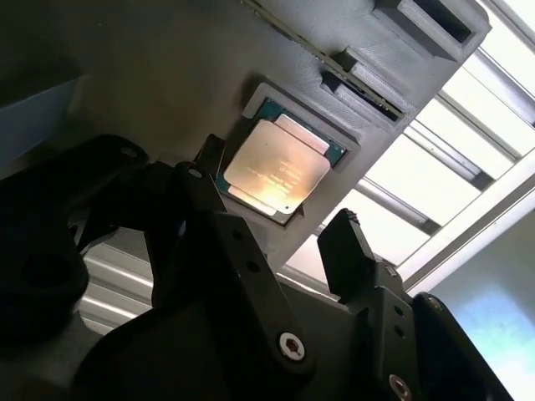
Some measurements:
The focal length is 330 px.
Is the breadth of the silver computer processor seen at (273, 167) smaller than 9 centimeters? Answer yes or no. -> yes
